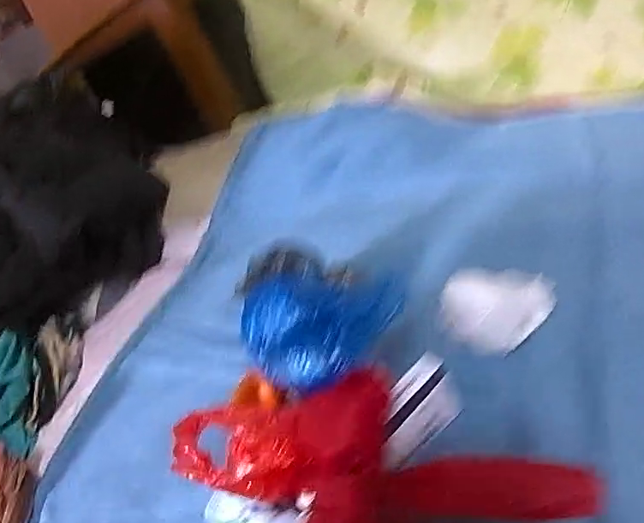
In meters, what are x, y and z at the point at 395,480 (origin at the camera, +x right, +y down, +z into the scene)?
(0.037, 0.111, 0.250)

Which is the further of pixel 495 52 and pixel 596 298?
pixel 495 52

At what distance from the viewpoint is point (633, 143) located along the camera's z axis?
465mm

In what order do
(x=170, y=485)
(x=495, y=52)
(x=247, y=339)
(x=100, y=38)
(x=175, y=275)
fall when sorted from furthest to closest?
(x=100, y=38), (x=495, y=52), (x=175, y=275), (x=170, y=485), (x=247, y=339)

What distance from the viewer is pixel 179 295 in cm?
57.6

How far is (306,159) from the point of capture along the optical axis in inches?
27.51

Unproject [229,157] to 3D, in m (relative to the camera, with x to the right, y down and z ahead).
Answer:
(-0.142, -0.163, 0.792)

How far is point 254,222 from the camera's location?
2.098 feet

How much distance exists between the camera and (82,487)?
0.394 m

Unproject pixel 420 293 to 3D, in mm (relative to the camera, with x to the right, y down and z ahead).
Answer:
(75, 24, 401)

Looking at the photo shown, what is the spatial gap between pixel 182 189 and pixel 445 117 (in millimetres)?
426

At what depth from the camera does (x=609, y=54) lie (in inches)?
27.40

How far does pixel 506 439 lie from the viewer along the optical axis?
0.262 meters

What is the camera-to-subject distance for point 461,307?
0.323m

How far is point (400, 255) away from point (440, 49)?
52.7cm

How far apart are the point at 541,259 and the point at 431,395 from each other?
0.508 ft

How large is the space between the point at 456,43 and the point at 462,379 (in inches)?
26.71

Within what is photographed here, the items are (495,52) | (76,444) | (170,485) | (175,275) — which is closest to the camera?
(170,485)

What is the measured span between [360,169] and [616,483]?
0.490m

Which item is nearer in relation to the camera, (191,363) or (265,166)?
(191,363)

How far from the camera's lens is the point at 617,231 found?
14.22 inches

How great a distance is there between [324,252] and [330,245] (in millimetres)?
11

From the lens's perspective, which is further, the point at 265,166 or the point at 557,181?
the point at 265,166
